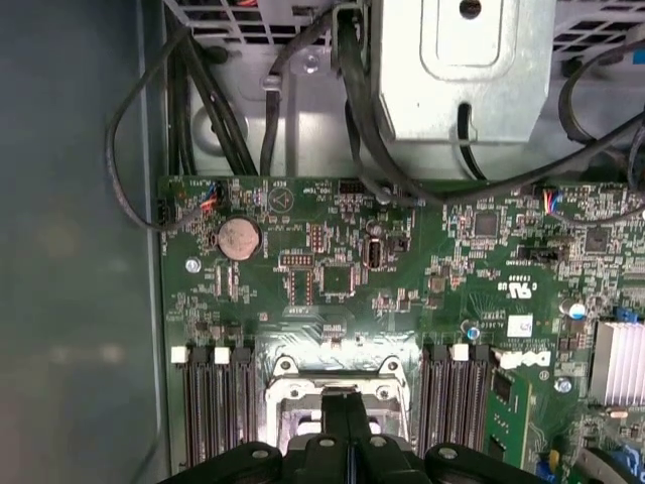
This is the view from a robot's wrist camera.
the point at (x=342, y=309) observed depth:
205 millimetres
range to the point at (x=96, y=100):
144 millimetres
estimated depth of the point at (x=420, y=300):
205 millimetres
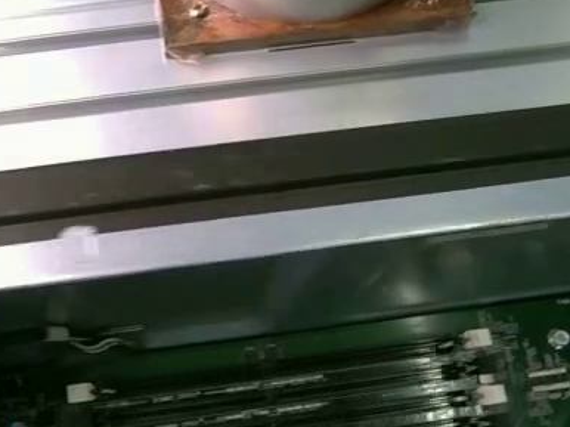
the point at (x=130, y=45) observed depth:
291 millimetres
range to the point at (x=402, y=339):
235 millimetres
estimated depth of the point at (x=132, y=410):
212 millimetres
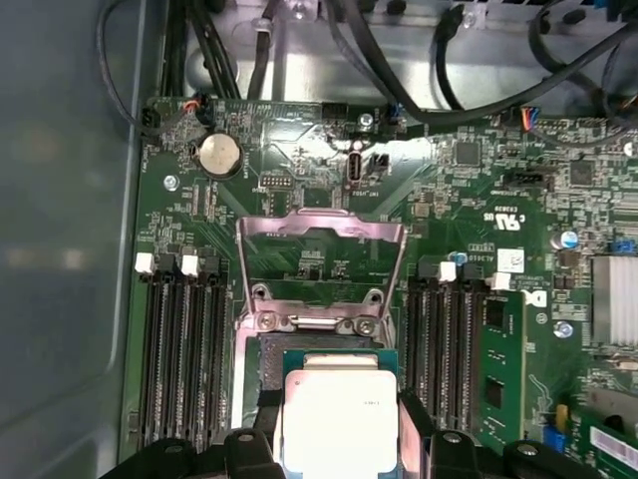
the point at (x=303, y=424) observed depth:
147 millimetres
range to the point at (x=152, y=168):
195 millimetres
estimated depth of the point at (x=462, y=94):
212 millimetres
